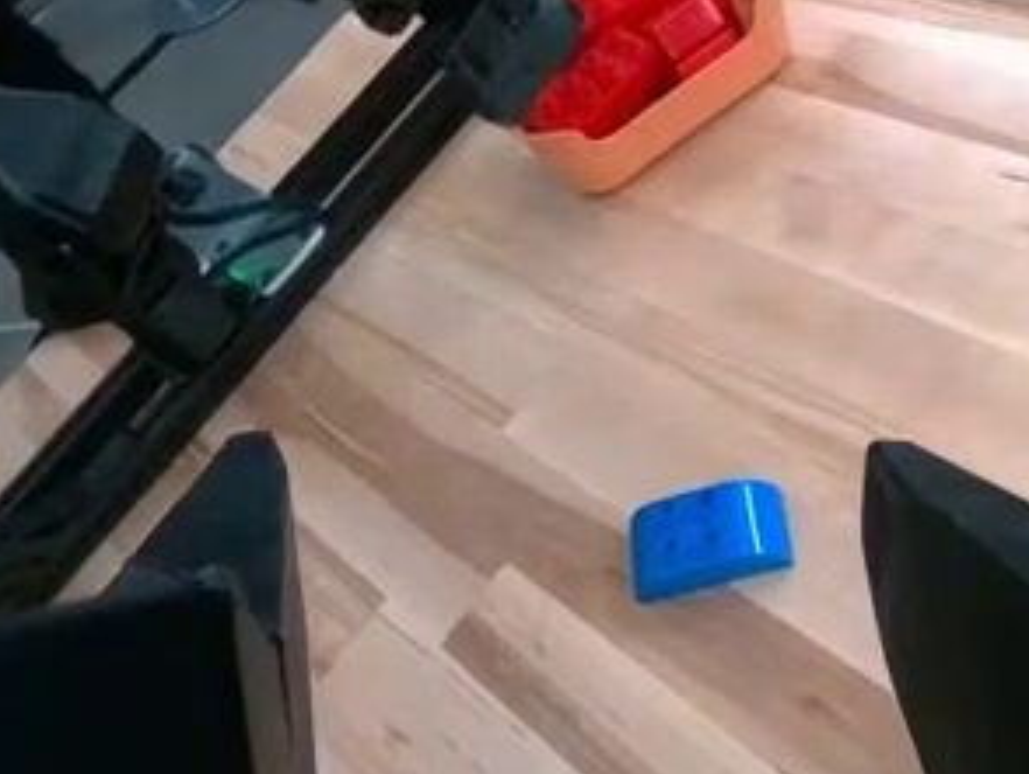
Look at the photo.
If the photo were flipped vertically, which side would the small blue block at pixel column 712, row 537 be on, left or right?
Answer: Right.
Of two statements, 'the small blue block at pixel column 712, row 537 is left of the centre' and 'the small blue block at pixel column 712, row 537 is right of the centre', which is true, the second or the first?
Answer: The second.
